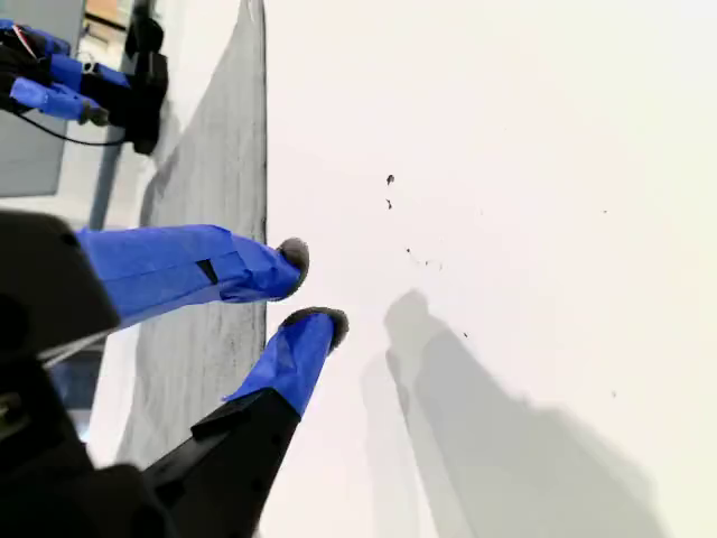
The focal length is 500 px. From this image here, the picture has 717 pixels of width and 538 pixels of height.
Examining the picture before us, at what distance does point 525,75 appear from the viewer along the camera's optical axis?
0.124 metres

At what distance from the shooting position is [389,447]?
15.0 cm

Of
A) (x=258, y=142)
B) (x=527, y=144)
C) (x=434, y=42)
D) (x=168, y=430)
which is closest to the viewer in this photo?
(x=527, y=144)

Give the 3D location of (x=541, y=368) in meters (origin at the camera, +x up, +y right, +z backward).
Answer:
(-0.021, 0.039, -0.109)

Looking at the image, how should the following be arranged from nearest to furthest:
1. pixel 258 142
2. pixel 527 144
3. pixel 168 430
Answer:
pixel 527 144
pixel 258 142
pixel 168 430

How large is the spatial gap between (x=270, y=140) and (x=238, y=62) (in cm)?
10.9

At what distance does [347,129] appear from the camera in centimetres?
19.7

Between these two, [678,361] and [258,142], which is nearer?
[678,361]

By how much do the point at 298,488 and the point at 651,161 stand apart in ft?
0.537

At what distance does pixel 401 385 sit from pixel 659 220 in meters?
0.082

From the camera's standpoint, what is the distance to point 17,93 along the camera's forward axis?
41.0 centimetres

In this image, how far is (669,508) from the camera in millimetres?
85

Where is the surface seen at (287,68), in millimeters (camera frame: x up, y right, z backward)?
(103, -39, -262)

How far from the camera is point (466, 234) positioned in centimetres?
13.4

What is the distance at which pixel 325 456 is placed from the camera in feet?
0.591

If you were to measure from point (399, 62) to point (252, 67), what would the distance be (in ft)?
0.552

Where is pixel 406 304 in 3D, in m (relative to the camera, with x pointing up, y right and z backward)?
(-0.011, 0.013, -0.152)

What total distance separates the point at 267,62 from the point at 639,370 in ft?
0.861

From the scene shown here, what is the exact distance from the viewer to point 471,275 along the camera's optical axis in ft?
0.428

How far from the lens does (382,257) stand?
166mm

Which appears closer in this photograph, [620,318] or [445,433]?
[620,318]

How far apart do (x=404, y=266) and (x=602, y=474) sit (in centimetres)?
7.8

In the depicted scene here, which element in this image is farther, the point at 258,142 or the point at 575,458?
the point at 258,142
